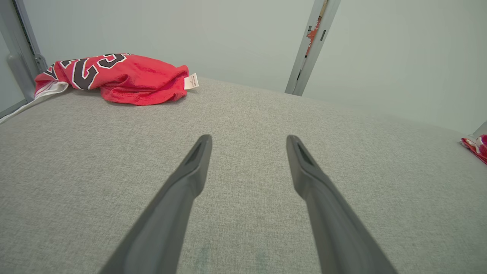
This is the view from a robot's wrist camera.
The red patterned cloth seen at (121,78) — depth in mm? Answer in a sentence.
That's 278mm.
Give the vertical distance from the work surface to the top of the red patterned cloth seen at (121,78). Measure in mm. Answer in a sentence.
Its top is 43mm up.
